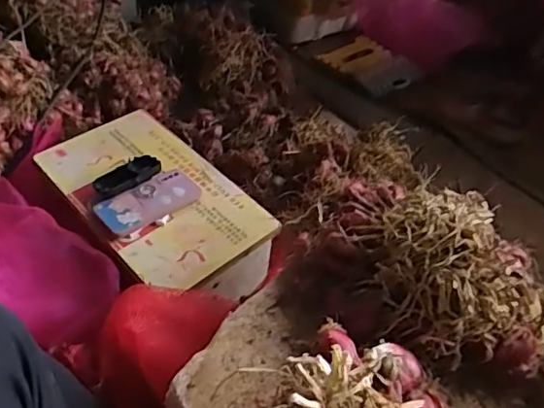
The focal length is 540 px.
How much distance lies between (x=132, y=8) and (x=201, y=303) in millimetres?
1270

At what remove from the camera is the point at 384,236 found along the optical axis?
569 mm

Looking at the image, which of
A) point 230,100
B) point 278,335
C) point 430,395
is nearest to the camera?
point 430,395

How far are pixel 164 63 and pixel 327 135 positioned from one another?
515 mm

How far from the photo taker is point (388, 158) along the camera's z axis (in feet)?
3.666

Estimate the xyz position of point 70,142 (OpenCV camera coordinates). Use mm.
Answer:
(-374, -114, 979)

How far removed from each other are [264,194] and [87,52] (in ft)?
1.699

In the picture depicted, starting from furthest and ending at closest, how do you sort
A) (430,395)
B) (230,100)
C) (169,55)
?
1. (169,55)
2. (230,100)
3. (430,395)

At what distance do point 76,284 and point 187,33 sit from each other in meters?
0.847

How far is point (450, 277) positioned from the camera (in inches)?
20.87

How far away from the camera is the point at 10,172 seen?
0.948 metres

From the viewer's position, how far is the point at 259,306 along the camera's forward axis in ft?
2.029

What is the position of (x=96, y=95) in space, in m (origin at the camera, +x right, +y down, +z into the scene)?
(-0.380, -0.235, 1.147)

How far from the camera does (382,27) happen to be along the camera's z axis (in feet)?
6.108

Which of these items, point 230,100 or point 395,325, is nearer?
point 395,325

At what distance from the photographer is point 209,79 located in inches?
53.63

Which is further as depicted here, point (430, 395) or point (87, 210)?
point (87, 210)

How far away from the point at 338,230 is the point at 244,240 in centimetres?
29.4

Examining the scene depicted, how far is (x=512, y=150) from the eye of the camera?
150.1 cm

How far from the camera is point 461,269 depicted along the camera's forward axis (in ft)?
1.758

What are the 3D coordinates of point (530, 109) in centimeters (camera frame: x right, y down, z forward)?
(74.4, -27.3, 160.7)

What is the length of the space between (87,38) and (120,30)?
6.87 inches

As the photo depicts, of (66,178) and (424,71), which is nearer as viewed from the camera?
(66,178)
